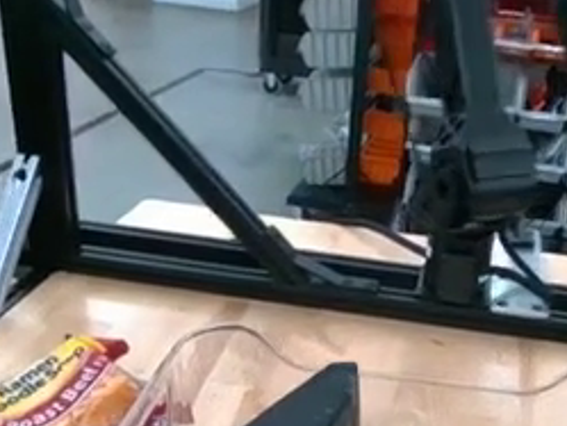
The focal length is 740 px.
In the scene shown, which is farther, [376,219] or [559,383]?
[376,219]

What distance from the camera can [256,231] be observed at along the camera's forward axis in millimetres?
651

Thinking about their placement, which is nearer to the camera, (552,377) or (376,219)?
(552,377)

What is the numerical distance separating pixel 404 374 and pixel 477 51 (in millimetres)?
260

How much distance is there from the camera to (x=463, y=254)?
60.7 centimetres

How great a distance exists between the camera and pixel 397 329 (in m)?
0.621

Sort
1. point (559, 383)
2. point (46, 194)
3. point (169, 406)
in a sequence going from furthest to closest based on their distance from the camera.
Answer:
point (46, 194), point (559, 383), point (169, 406)

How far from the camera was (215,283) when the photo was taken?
67.1 centimetres

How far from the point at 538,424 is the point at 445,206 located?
7.37 inches

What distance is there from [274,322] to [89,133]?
10.051ft

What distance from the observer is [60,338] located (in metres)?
0.602

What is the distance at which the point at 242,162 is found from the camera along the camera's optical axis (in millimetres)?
3072

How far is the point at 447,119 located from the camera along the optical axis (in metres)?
0.582

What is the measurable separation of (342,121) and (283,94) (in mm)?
1410

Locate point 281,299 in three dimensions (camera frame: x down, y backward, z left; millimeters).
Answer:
(77, -659, 0)

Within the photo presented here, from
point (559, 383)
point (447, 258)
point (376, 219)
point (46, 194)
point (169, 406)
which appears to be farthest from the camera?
point (376, 219)

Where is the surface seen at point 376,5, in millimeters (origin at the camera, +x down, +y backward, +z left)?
(-686, -2470, -317)

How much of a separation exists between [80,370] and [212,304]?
0.198 metres

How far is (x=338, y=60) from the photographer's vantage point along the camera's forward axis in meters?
2.616

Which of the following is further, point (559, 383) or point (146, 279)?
point (146, 279)

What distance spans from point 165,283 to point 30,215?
124 millimetres

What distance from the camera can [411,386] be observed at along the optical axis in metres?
0.547

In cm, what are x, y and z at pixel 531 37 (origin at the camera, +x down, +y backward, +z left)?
(-48.7, -199.2, -68.9)
